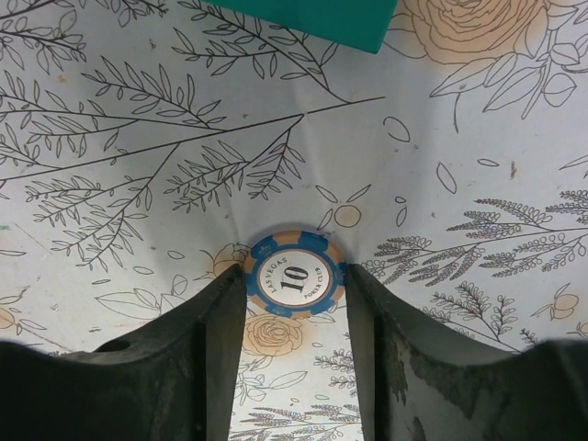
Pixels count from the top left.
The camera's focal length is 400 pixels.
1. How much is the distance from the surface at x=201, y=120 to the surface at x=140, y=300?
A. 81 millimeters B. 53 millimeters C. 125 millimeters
A
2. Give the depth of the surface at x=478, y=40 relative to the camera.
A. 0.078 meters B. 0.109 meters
B
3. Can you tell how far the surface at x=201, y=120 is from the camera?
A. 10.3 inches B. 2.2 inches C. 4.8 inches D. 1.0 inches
C
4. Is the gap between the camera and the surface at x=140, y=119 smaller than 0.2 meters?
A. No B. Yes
B
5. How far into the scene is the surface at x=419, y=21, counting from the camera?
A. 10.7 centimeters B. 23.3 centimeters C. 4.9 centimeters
A
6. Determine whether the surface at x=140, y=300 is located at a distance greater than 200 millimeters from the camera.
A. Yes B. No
B
